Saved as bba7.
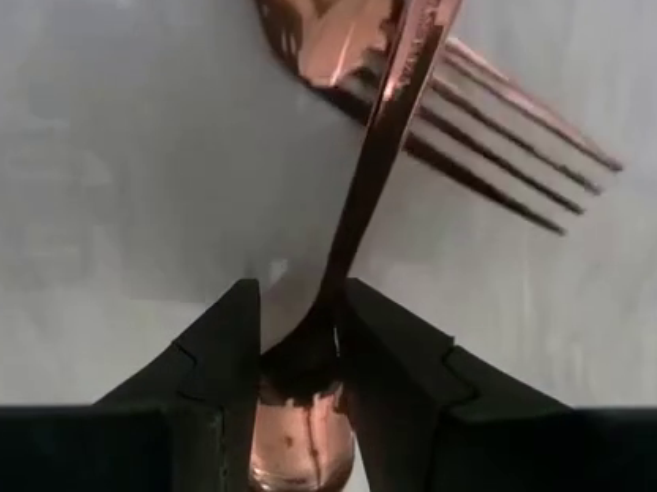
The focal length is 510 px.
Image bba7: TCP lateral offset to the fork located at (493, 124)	35 mm right
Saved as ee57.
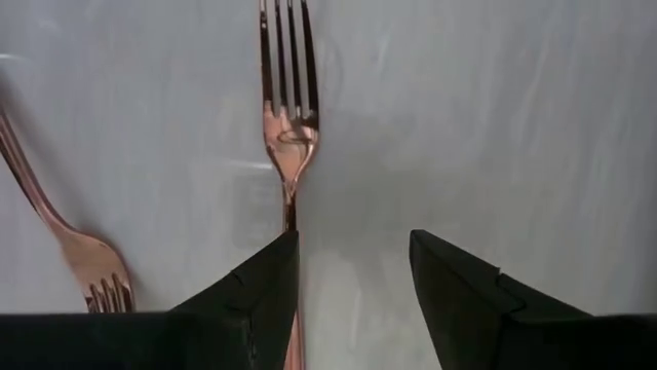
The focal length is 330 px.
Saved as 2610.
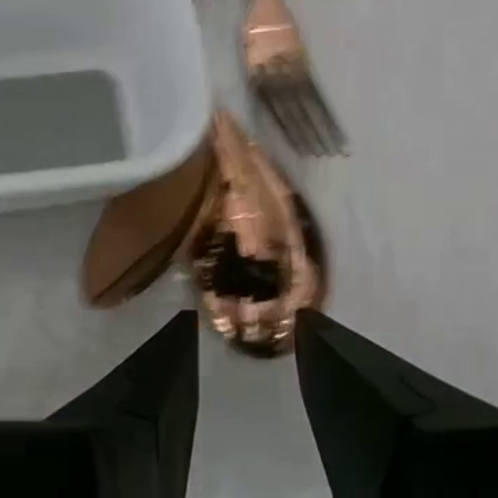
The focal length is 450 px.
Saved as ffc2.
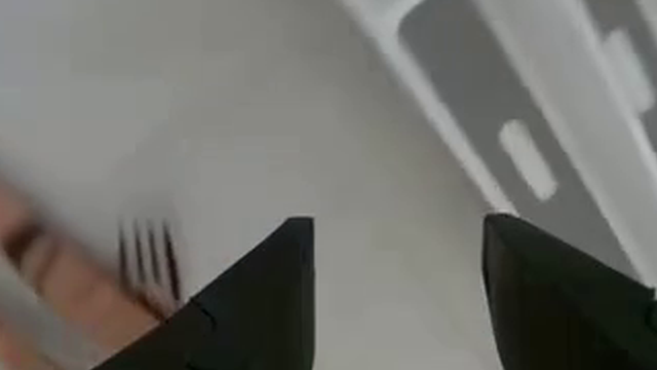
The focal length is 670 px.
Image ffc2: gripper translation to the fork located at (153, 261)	80 mm left / 75 mm down / 122 mm forward
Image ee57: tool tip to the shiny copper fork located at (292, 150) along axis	37 mm
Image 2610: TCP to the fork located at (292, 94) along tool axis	64 mm
